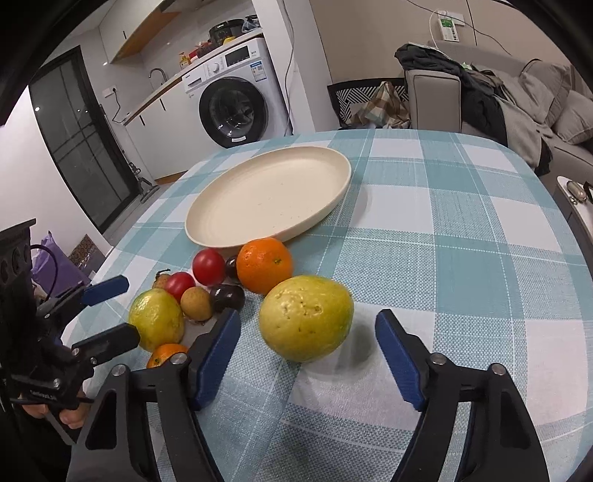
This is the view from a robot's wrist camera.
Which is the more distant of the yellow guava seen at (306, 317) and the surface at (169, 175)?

the surface at (169, 175)

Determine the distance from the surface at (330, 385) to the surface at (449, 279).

0.108 m

